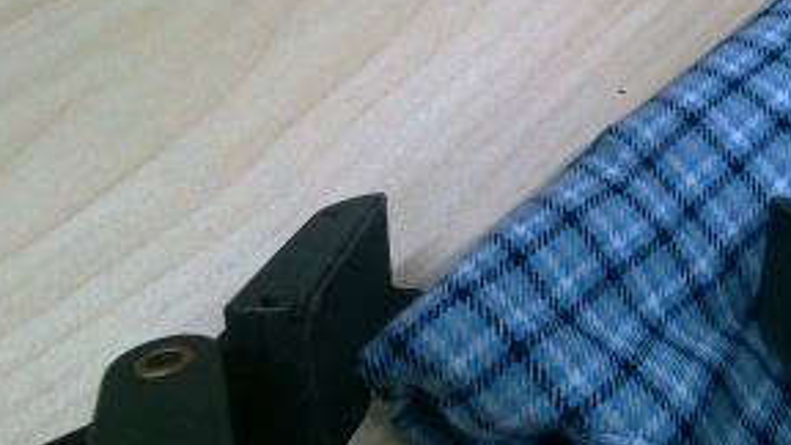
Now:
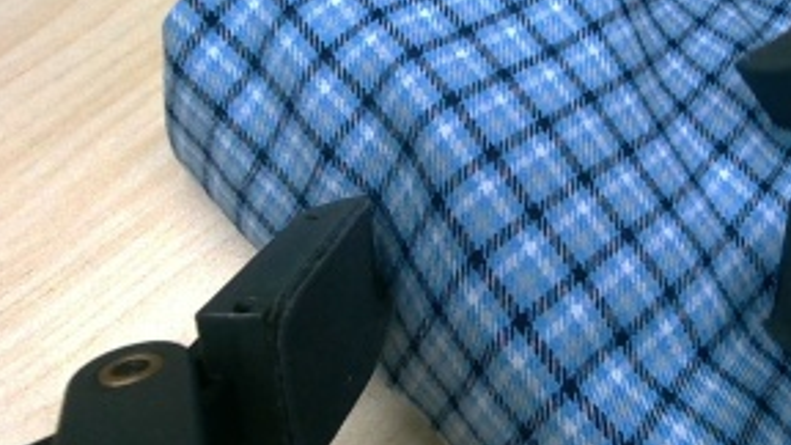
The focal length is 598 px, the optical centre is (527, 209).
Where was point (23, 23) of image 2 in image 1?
[370, 30]
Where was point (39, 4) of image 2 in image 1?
[382, 7]
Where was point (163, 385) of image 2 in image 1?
on the gripper
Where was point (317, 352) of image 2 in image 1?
on the gripper
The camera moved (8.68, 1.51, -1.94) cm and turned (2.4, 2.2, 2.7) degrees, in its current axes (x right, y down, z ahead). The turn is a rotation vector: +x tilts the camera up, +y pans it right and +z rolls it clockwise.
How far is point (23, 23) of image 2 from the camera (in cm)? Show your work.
Match in image 1: (370, 30)
Lens distortion: small
Without the rotation = (370, 30) rotated by (-2.4, -2.2, -2.7) degrees = (339, 63)
Shift in x = 339 - 23 = 316 px
Pixels from centre = 339 - 527 = -188 px
Depth = (focal length · move right - pixels from centre · move ahead) / shift = (598 · 8.68 - (-188) · (-1.94)) / 316 = (5190.64 - 364.72) / 316 = 4825.92 / 316 = 15.3 cm
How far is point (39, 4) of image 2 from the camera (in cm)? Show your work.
Match in image 1: (382, 7)
Lens distortion: small
Without the rotation = (382, 7) rotated by (-2.4, -2.2, -2.7) degrees = (351, 40)
Shift in x = 351 - 39 = 312 px
Pixels from centre = 351 - 527 = -176 px
Depth = (focal length · move right - pixels from centre · move ahead) / shift = (598 · 8.68 - (-176) · (-1.94)) / 312 = (5190.64 - 341.44) / 312 = 4849.2 / 312 = 15.5 cm
